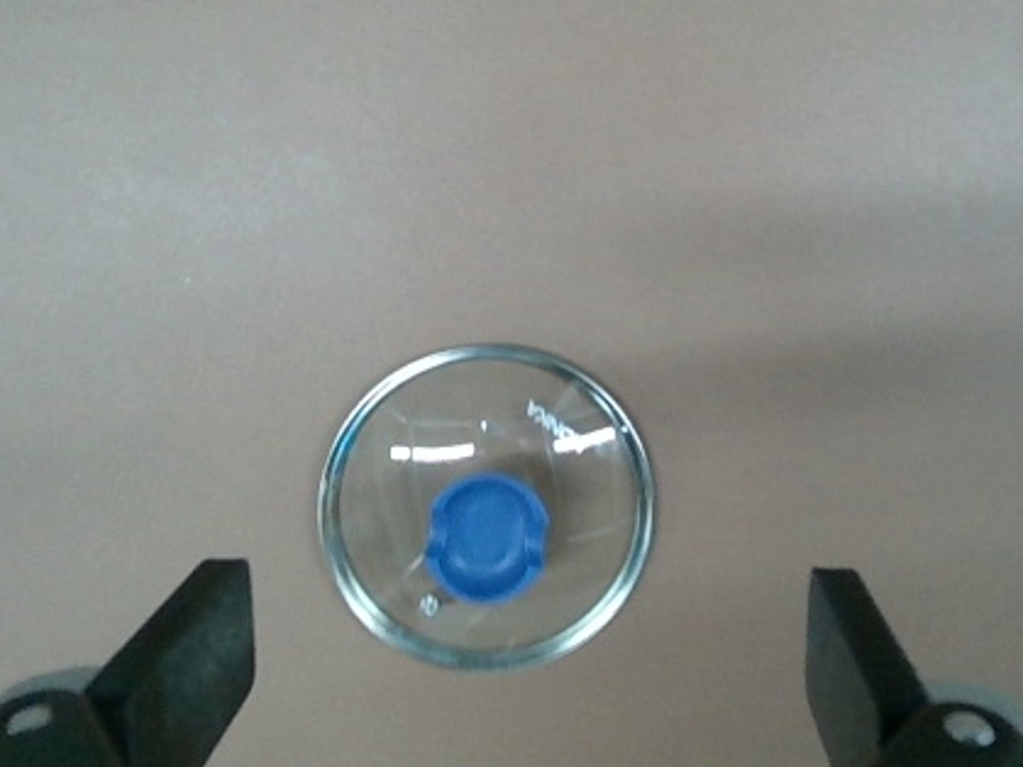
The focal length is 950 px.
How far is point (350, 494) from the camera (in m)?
0.492
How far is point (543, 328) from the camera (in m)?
0.496
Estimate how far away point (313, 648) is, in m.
0.494
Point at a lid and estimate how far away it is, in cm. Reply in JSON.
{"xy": [489, 484], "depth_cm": 44.8}
